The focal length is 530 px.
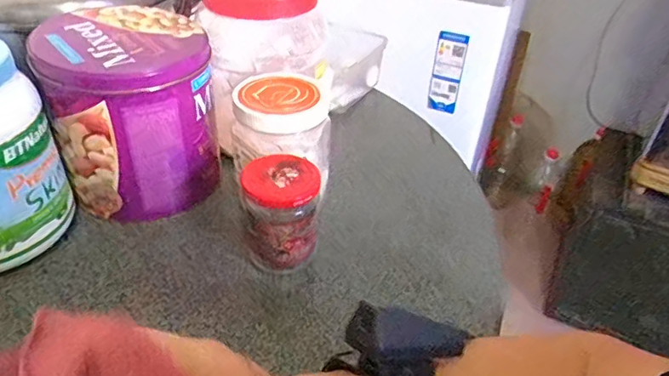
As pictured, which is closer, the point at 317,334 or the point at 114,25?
the point at 317,334

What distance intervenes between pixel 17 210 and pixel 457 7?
884mm

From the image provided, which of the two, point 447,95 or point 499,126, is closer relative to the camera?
point 447,95

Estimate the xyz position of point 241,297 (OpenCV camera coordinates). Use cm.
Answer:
(-7.9, 9.3, 44.7)

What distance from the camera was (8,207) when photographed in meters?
0.42

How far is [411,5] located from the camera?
1080 mm

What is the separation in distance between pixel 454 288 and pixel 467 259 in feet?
0.13

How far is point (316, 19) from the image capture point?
0.55 meters

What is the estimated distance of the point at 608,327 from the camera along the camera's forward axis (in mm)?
1355

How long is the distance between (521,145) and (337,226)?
1370mm

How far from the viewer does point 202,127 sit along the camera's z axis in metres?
0.51

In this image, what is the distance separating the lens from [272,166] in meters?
0.45

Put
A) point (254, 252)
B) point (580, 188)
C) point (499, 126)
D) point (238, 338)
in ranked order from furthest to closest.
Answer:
point (499, 126), point (580, 188), point (254, 252), point (238, 338)

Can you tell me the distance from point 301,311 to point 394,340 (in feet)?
0.50

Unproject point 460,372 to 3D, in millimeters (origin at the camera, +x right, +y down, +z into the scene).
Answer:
(79, 116, 330)

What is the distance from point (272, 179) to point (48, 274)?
21.5 cm

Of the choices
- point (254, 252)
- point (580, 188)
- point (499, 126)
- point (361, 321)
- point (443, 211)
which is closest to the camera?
point (361, 321)

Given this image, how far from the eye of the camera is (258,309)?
0.44 metres

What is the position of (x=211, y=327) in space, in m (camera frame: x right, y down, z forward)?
(-0.099, 0.112, 0.422)

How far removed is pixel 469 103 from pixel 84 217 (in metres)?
0.99

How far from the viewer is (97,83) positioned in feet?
1.40

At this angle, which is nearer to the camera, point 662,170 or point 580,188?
point 662,170

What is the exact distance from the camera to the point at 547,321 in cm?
144.2
